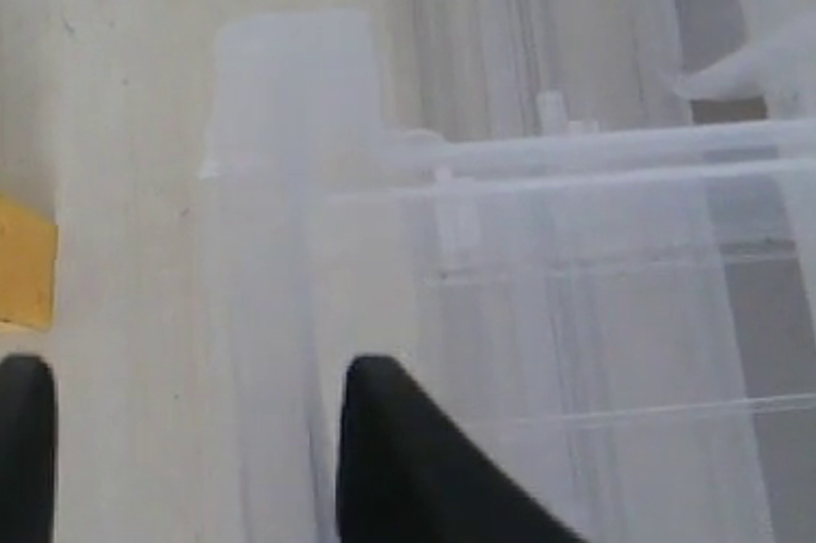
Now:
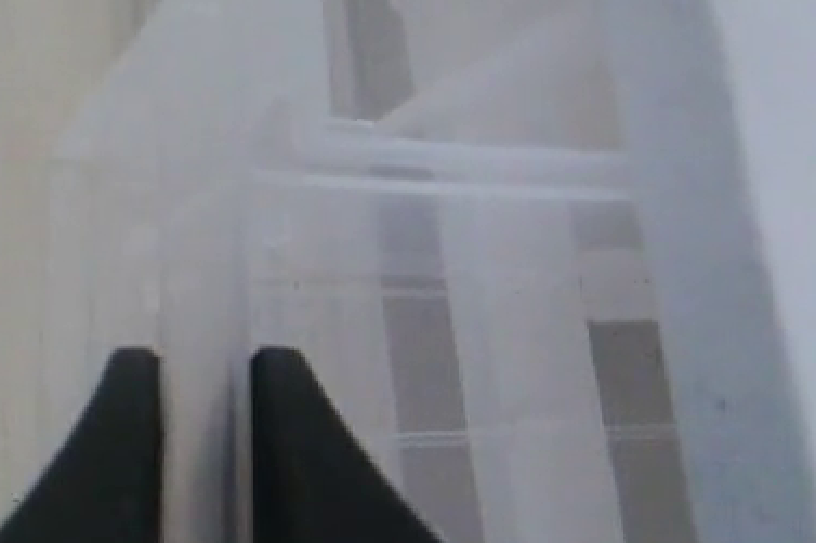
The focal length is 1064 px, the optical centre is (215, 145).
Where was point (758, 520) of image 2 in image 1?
out of view
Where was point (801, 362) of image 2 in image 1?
out of view
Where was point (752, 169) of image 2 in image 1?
out of view
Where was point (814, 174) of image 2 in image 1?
out of view
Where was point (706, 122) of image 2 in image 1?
out of view
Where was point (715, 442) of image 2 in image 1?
out of view
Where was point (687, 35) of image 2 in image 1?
out of view
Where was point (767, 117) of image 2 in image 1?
out of view
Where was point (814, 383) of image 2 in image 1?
out of view
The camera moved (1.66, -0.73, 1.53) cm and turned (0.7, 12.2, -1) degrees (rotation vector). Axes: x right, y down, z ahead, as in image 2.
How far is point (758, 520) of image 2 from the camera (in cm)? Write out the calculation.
In image 1: out of view, so can't triangulate
Depth ≈ 11.4 cm
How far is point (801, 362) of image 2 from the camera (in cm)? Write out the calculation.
In image 1: out of view, so can't triangulate
Depth ≈ 11.3 cm
